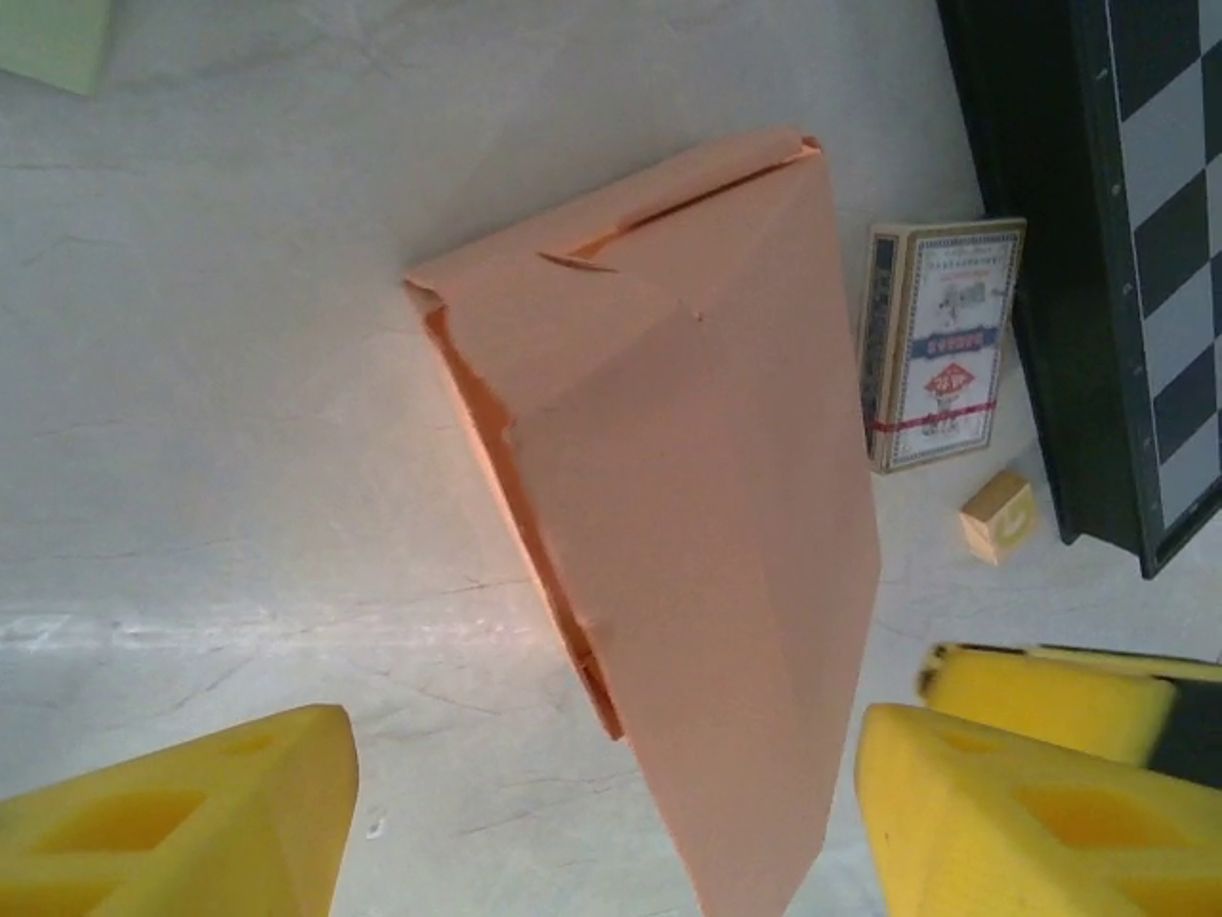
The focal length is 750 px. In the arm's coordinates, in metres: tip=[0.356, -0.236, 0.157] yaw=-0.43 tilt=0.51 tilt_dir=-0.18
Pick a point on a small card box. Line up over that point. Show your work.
Small card box: pixel (940, 341)
Going straight down, the gripper lands at: (364, 447)
Gap right in the picture ≈ 0.197 m
Gap up in the picture ≈ 0.016 m
Picture right, in the arm's axes = (cos(yaw), sin(yaw)) = (cos(-0.43), sin(-0.43)) = (0.909, -0.417)
Picture up, in the arm's axes = (-sin(yaw), cos(yaw)) = (0.417, 0.909)
Move = gap right · picture right + gap up · picture up = 0.197 · (0.909, -0.417) + 0.016 · (0.417, 0.909) = (0.186, -0.068) m
New position = tip + move = (0.356, -0.236) + (0.186, -0.068) = (0.542, -0.304) m
Length of the move = √(0.186² + (-0.068)²) = 0.198 m
Lined up before moving (within 0.02 m)? 0.198 ≥ 0.02, so no
